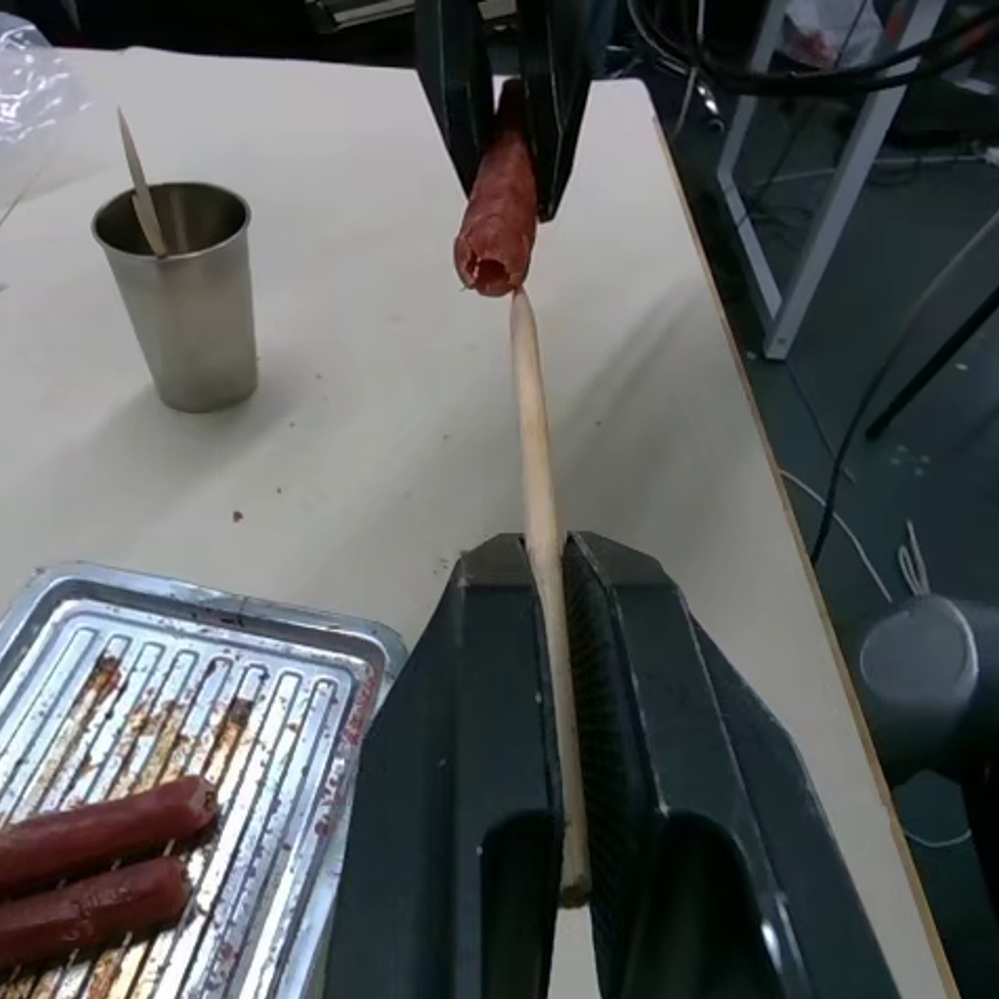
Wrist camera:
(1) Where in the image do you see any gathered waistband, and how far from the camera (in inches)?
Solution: I don't see any gathered waistband in this image.
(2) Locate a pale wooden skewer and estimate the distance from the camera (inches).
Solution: (542, 523), 3.9 in
